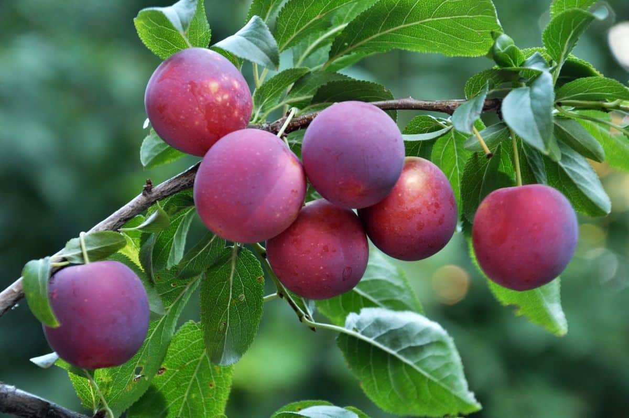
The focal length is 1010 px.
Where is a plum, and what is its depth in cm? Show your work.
Pixel: (249, 187)
Opposite edges: (218, 235), (280, 139)
Span in the image = sqrt((280 - 218)^2 + (235 - 139)^2) = 114 px
Real span ≈ 4.0 cm
Distance = focal length * real span / span in the image = 1010 * 4.0 / 114 = 35.4 cm
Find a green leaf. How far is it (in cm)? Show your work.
Pixel: (232, 307)
Opposite edges: (222, 364), (242, 248)
Span in the image = sqrt((242 - 222)^2 + (364 - 248)^2) = 118 px
Real span ≈ 5.0 cm
Distance = focal length * real span / span in the image = 1010 * 5.0 / 118 = 42.8 cm
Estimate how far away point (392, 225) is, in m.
0.37
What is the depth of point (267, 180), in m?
0.35
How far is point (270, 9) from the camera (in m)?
0.42
